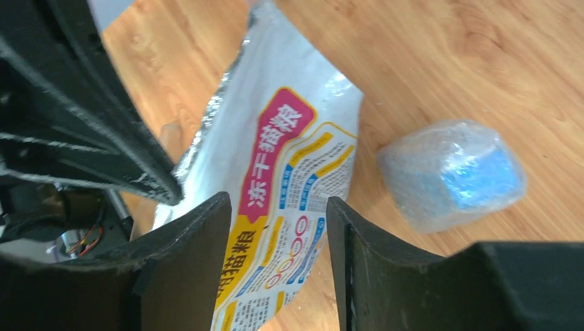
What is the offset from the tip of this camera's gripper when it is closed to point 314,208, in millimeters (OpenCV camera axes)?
(27, 20, 99)

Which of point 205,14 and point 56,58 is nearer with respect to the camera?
point 56,58

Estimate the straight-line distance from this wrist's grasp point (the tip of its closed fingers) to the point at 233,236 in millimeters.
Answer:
49

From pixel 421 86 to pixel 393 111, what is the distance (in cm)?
4.8

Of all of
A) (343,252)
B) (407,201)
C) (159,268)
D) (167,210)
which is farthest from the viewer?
(407,201)

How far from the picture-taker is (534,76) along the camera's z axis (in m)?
0.356

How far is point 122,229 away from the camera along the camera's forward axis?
47.4 cm

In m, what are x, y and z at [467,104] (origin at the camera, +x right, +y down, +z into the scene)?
(0.226, -0.075, 0.371)

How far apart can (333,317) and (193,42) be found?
466 mm

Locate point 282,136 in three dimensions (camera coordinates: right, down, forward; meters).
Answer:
(-0.004, -0.017, 0.186)

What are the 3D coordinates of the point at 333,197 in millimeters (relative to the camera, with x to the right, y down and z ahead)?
(21, 16, 140)

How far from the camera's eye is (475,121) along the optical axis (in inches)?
14.38

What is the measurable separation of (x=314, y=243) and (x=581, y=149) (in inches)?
13.04

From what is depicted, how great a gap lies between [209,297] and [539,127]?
417 millimetres

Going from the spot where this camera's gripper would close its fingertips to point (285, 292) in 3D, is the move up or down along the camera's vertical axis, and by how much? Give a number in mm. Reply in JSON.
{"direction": "down", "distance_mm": 98}

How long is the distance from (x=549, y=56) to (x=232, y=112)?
0.411 m

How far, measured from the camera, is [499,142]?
176mm

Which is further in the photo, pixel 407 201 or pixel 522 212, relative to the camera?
pixel 522 212

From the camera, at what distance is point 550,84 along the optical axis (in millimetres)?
351

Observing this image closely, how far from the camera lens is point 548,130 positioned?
346 millimetres

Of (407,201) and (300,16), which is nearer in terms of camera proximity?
(407,201)

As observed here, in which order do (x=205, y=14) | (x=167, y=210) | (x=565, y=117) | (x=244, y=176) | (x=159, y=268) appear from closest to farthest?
(x=159, y=268) → (x=167, y=210) → (x=244, y=176) → (x=565, y=117) → (x=205, y=14)

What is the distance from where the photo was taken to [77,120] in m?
0.131

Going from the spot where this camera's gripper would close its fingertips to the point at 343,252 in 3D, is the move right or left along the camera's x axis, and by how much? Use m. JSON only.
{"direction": "right", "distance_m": 0.024}

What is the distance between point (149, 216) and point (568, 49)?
61.2cm

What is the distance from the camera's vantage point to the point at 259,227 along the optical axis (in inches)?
7.77

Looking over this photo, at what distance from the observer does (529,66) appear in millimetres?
358
